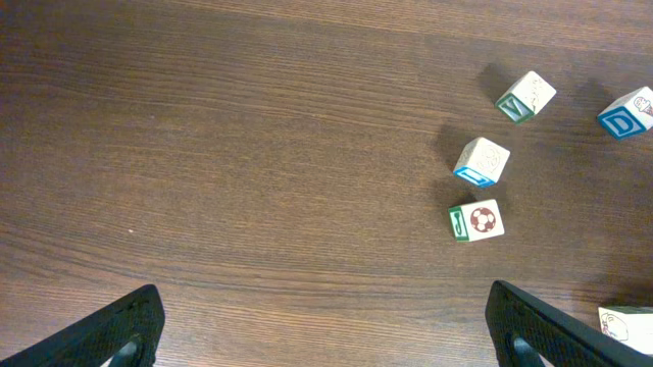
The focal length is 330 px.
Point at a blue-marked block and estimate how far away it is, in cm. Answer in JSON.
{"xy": [617, 120], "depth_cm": 30.6}
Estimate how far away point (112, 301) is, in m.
0.287
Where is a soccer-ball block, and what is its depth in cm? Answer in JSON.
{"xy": [476, 223], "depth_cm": 27.3}
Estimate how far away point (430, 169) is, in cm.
31.2
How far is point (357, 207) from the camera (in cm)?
30.4
